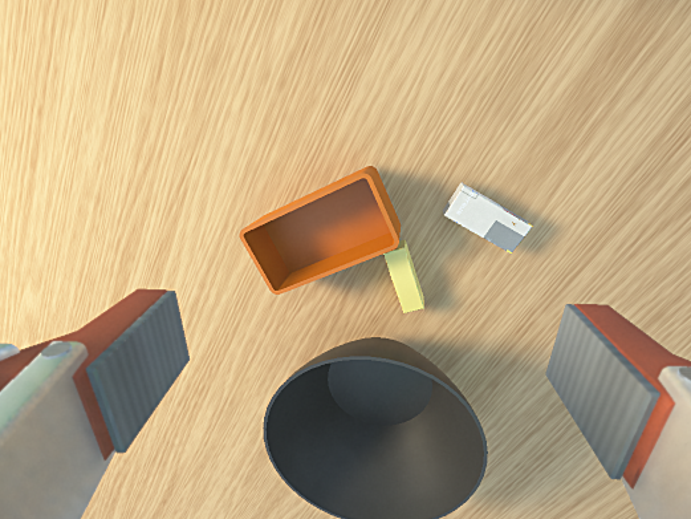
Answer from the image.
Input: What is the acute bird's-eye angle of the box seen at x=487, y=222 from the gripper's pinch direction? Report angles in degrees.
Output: 27 degrees
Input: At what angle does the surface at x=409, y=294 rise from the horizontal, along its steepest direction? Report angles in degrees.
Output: 0 degrees
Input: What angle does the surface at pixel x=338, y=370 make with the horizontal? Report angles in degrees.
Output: 0 degrees
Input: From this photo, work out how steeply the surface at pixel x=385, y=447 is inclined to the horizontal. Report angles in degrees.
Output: 62 degrees
